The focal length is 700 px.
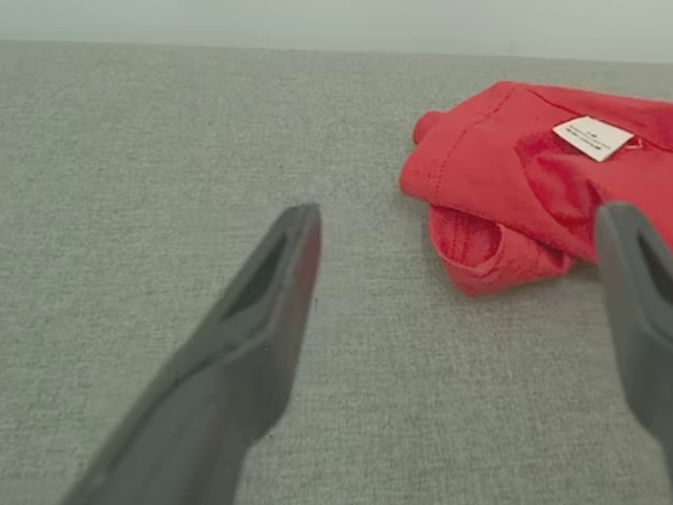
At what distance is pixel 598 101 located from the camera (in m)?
0.285

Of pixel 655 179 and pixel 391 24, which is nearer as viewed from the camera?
pixel 655 179

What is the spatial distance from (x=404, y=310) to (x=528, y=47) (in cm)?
40.0

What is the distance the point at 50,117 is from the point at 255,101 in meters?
0.093

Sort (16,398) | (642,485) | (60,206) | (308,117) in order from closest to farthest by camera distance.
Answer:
(642,485), (16,398), (60,206), (308,117)

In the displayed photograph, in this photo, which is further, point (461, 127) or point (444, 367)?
point (461, 127)

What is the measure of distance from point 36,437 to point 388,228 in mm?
134

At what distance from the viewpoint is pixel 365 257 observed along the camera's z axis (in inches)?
10.52

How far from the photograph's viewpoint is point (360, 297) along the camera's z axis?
25.3 cm

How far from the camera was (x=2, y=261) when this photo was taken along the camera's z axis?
0.270 metres

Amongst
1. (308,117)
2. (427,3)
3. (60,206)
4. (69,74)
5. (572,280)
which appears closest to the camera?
(572,280)

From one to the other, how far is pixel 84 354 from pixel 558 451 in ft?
0.492

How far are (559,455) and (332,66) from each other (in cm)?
25.6

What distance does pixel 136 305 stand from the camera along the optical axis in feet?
0.828

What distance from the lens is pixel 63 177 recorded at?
0.305 metres

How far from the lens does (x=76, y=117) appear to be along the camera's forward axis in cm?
34.0

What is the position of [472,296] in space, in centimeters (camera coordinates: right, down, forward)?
(4.8, 1.5, 24.9)

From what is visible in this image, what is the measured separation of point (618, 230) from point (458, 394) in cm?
14.1

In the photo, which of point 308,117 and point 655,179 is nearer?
point 655,179

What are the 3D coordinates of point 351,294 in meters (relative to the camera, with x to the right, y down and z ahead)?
(0.005, 0.014, 0.254)

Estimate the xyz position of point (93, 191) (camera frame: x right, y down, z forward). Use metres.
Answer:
(-0.097, -0.026, 0.297)

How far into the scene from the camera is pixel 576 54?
1.882 feet

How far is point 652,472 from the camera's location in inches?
8.16
